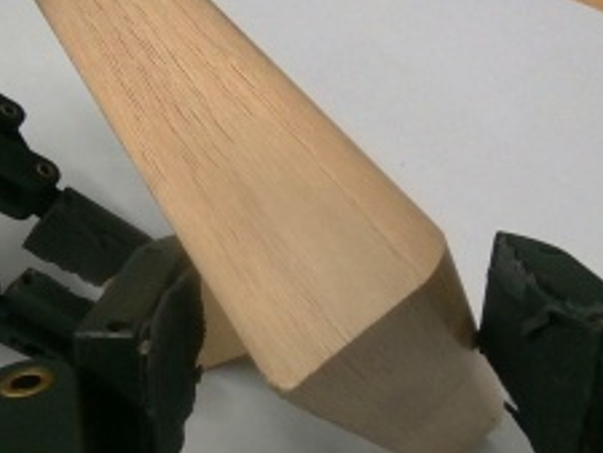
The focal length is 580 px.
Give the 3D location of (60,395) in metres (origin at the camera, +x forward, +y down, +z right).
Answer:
(0.064, 0.019, -0.027)

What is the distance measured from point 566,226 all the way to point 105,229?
17.0cm

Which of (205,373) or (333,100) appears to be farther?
(333,100)

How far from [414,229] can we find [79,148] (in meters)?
0.23

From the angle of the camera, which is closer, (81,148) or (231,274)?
(231,274)

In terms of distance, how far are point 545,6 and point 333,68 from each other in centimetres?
12.7

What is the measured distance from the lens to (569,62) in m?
0.29

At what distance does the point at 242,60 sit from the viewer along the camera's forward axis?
3.97 inches

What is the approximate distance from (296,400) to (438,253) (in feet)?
0.09

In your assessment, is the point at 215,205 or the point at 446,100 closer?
the point at 215,205

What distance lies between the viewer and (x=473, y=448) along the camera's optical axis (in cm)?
17.2

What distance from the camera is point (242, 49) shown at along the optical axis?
0.338ft

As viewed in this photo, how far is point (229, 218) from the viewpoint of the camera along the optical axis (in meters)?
0.09

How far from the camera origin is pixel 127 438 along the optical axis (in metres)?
0.07

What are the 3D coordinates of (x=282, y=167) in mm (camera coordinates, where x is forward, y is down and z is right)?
(87, -9, -3)

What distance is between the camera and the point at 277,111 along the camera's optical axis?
0.303 ft

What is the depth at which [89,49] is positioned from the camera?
0.12m

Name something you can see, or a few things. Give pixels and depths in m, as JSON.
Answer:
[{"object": "pale wooden block", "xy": [282, 218], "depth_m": 0.082}, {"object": "white sheet", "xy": [550, 103], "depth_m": 0.274}]
